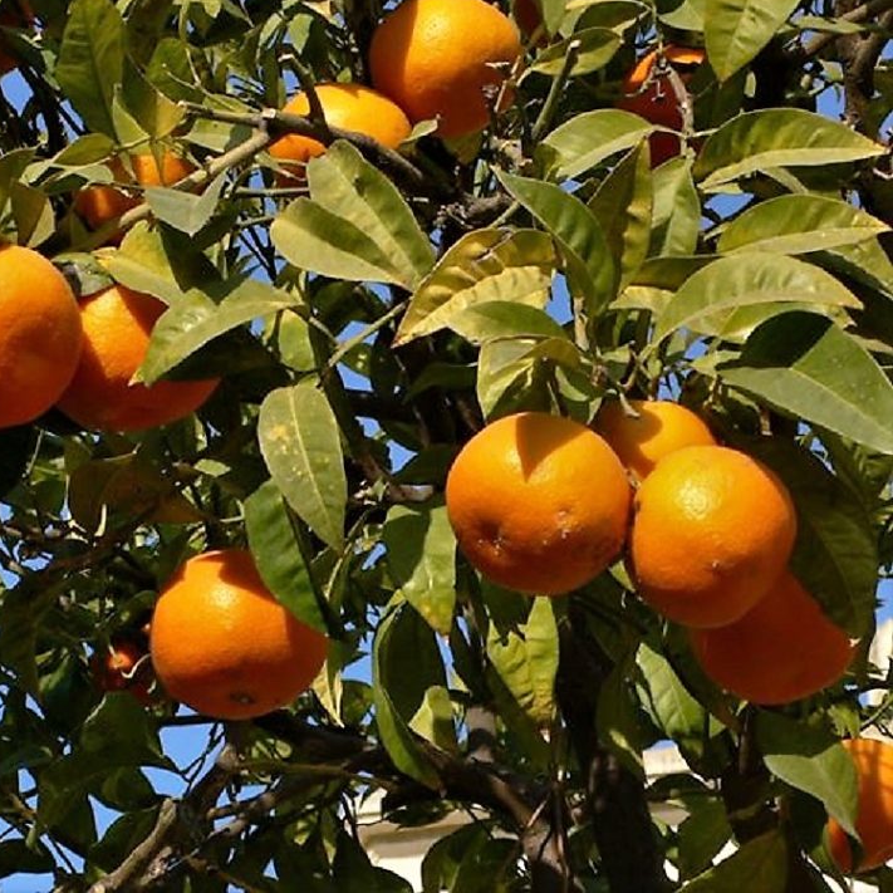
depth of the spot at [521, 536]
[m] approx. 0.988 m
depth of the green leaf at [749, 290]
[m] approx. 0.998 m
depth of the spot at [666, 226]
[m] approx. 1.099 m
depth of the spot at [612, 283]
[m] approx. 1.037 m
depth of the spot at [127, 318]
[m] approx. 1.086 m
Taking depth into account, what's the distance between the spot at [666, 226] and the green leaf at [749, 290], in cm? approx. 10.6 cm
